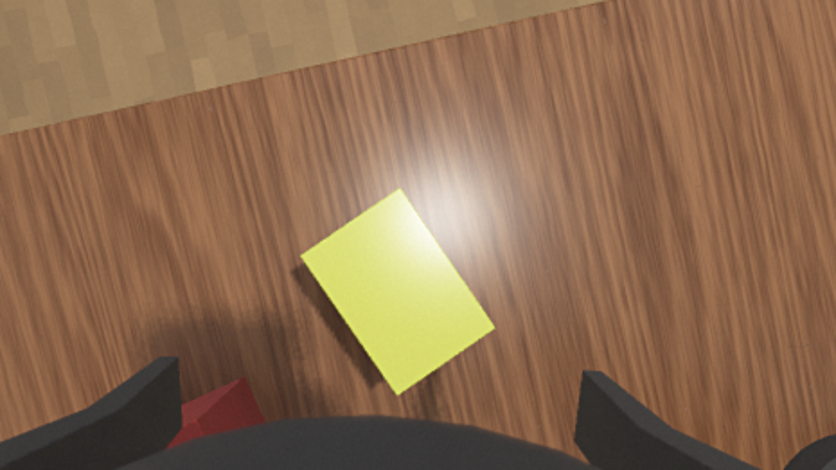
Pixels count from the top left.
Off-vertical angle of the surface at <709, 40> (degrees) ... 90°
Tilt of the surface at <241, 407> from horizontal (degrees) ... 90°
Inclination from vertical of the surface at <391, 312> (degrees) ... 90°
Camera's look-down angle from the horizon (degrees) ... 83°
